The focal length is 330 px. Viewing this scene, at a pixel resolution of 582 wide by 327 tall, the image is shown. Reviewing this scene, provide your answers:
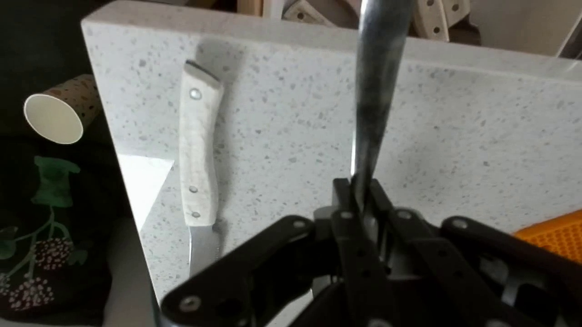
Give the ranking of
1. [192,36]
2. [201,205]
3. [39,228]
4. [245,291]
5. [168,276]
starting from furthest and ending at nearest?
[39,228] → [168,276] → [201,205] → [192,36] → [245,291]

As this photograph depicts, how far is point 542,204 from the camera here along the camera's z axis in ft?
0.74

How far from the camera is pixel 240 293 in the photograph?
3.47 inches

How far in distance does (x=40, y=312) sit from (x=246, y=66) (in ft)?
2.26

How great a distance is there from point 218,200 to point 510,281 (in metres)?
0.17

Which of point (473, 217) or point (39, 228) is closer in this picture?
point (473, 217)

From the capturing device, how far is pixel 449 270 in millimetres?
90

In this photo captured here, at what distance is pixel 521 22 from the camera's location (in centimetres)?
29.4

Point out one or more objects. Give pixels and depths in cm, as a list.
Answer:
- thin shiny silver spoon [381, 64]: 12.3 cm
- white-handled knife [197, 150]: 18.7 cm

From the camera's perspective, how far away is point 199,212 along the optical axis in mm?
222

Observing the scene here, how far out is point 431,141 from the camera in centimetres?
19.6

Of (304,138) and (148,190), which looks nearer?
(304,138)

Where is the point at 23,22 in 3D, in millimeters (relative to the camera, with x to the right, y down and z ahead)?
(-431, -228, 534)

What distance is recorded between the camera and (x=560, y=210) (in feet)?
0.75

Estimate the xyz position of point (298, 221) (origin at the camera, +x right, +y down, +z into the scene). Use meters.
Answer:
(0.002, 0.021, 0.119)

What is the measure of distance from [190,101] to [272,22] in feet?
0.20

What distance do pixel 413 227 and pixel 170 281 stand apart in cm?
25.5

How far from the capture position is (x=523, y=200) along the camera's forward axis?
22.4cm
